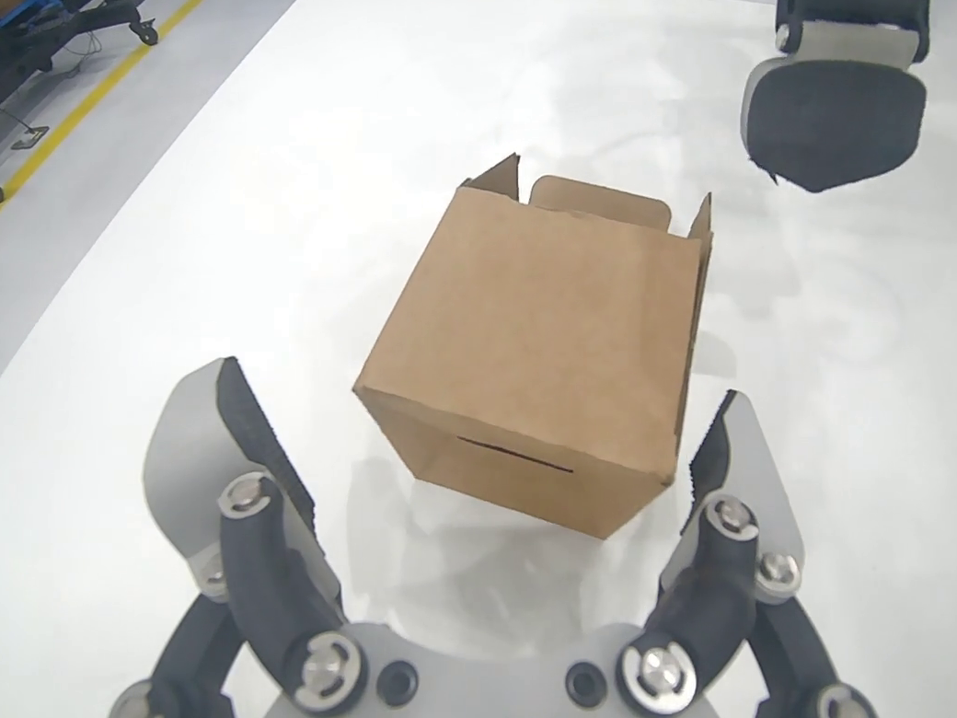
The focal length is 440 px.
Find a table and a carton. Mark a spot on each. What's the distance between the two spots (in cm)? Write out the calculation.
Table: pixel (487, 66), depth: about 33.0 cm
Carton: pixel (543, 358), depth: about 10.8 cm
Offset across the image: about 23.2 cm
Depth offset = 33.0 - 10.8 = 22.2 cm
Total distance = sqrt(offset across the image^2 + depth offset^2) = sqrt(23.2^2 + 22.2^2) = 32.1 cm
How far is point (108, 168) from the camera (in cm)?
132.2
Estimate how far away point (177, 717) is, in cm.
6.1
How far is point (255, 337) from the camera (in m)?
0.22
